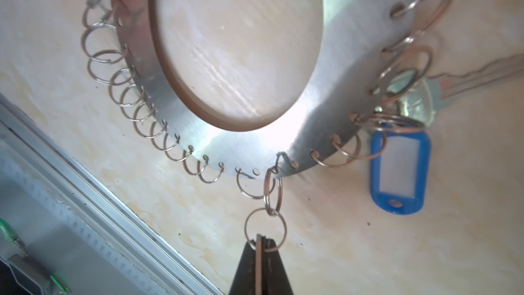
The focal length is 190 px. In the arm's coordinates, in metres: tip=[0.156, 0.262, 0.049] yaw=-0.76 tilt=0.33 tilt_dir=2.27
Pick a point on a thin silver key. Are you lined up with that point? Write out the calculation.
Thin silver key: at (259, 262)
Spot straight below the gripper: (275, 198)
Error right in the picture: about 0.005 m (measured parallel to the ground, though from here the point appears left of the landing spot)
Error up in the picture: about 0.013 m (measured parallel to the ground, though from here the point appears below the landing spot)
Picture right, in the arm's axes = (cos(yaw), sin(yaw)) = (cos(-0.76), sin(-0.76)) = (0.725, -0.689)
Picture up, in the arm's axes = (-sin(yaw), cos(yaw)) = (0.689, 0.725)
Move = error right * picture right + error up * picture up = 0.005 * (0.725, -0.689) + 0.013 * (0.689, 0.725) = (0.013, 0.006) m
Target = tip + move = (0.156, 0.262) + (0.013, 0.006) = (0.169, 0.268) m
Length of the move = sqrt(0.013^2 + 0.006^2) = 0.014 m
Lined up (within 0.02 m)? 0.014 < 0.02, so yes
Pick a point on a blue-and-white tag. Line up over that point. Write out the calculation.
Blue-and-white tag: at (401, 169)
Spot straight below the gripper: (275, 198)
Error right in the picture: about 0.062 m
Error up in the picture: about 0.034 m
Picture right, in the arm's axes = (cos(yaw), sin(yaw)) = (cos(-0.76), sin(-0.76)) = (0.725, -0.689)
Picture up, in the arm's axes = (-sin(yaw), cos(yaw)) = (0.689, 0.725)
Move = error right * picture right + error up * picture up = 0.062 * (0.725, -0.689) + 0.034 * (0.689, 0.725) = (0.068, -0.018) m
Target = tip + move = (0.156, 0.262) + (0.068, -0.018) = (0.224, 0.244) m
Length of the move = sqrt(0.068^2 + (-0.018)^2) = 0.070 m
Lined up before the move (within 0.02 m)? 0.070 >= 0.02, so no
